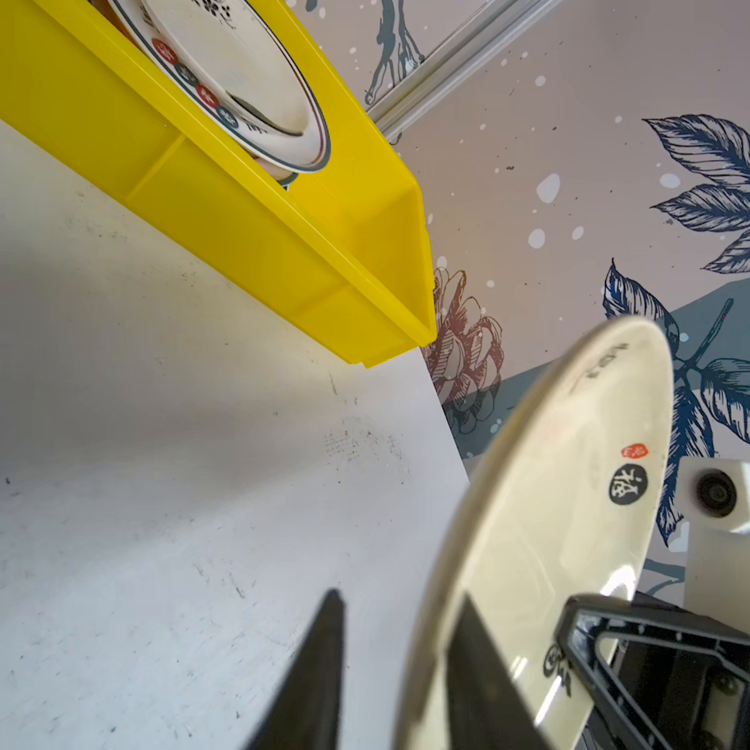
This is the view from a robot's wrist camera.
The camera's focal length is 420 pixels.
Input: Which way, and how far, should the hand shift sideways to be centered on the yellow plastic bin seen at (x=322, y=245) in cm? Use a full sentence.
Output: The lateral shift required before the jaws line up with the yellow plastic bin is 5.1cm to the left.
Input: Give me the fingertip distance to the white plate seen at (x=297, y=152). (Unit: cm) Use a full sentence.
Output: The straight-line distance between the gripper tips and the white plate seen at (x=297, y=152) is 33.8cm.
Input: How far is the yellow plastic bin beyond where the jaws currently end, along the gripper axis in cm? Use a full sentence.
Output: The forward distance from the fingertips along the approach axis to the yellow plastic bin is 25.0cm.
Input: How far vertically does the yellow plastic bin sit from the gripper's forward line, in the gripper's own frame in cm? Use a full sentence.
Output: To line the gripper up with the yellow plastic bin in its own frame, it must move 2.2cm up.
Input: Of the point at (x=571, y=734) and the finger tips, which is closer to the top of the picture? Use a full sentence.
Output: The finger tips are closer to the top edge than the point at (x=571, y=734).
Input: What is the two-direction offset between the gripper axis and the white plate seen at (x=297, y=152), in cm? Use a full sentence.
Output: Aligning the claw with the white plate seen at (x=297, y=152) in the gripper's frame takes 7.7cm to the left and 7.9cm up.
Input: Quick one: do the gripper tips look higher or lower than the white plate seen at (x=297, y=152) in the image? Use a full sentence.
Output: The gripper tips are lower in the image.
